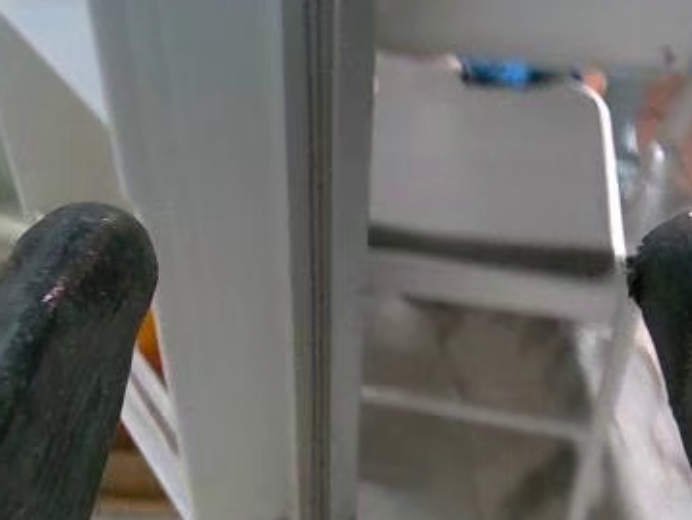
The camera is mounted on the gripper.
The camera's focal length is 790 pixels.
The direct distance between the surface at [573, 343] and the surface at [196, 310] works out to 0.84 metres.
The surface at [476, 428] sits 1.03 metres from the camera.
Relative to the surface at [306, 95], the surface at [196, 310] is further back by 0.07 metres.
